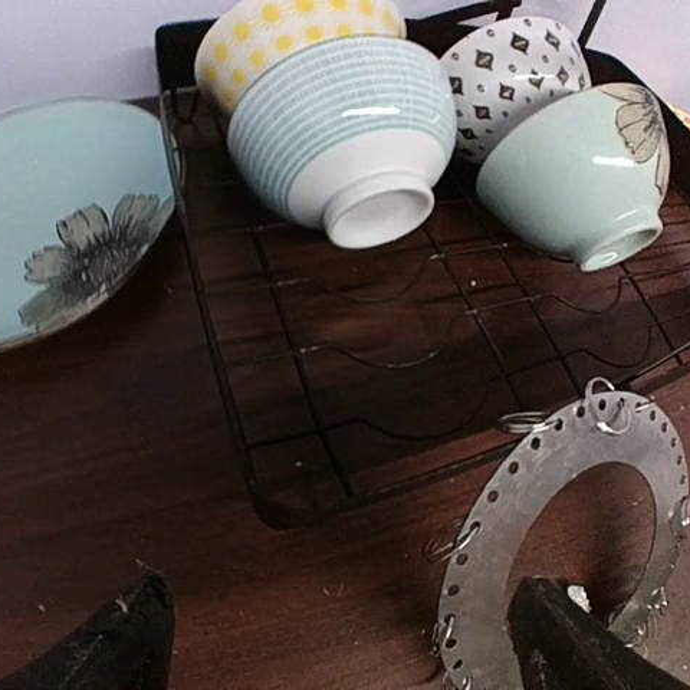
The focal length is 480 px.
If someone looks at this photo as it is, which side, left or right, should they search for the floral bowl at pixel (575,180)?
Right

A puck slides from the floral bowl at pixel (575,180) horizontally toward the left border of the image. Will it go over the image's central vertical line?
Yes

